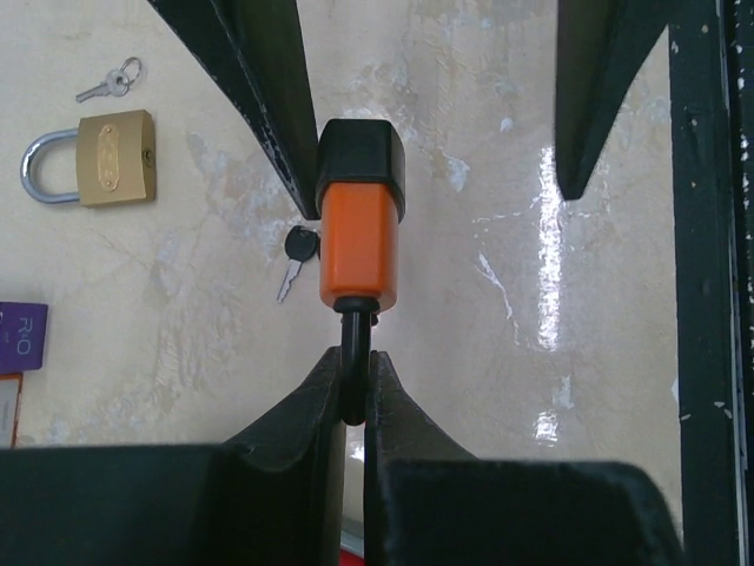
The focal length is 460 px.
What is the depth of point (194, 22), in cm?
9.7
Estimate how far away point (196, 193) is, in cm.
32.9
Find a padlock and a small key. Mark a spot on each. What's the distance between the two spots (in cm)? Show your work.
Padlock: at (116, 171), depth: about 32.0 cm
Small key: at (302, 241), depth: about 31.1 cm
Gap in the image plane: about 14.2 cm
Depth gap = 32.0 - 31.1 = 0.9 cm
Total distance = sqrt(gap in the image plane^2 + depth gap^2) = sqrt(14.2^2 + 0.9^2) = 14.2 cm
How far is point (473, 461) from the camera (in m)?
0.034
